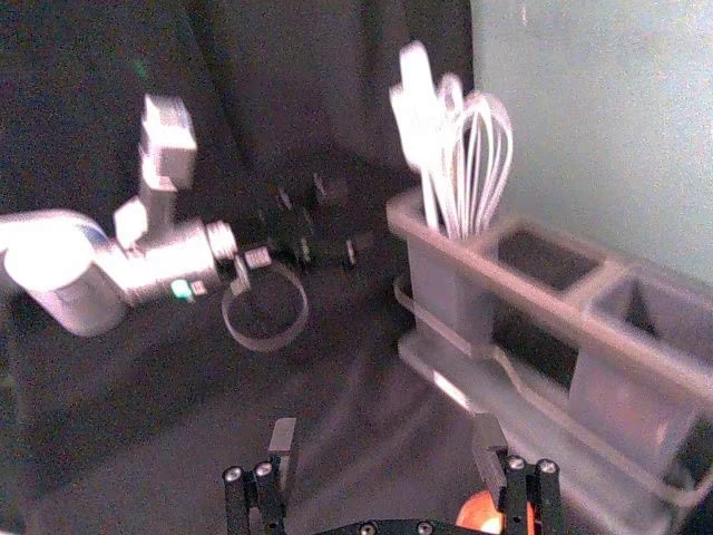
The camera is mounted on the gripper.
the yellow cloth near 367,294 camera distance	Not found.
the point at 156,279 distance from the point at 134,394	136 millimeters.
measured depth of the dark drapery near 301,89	827 millimeters.
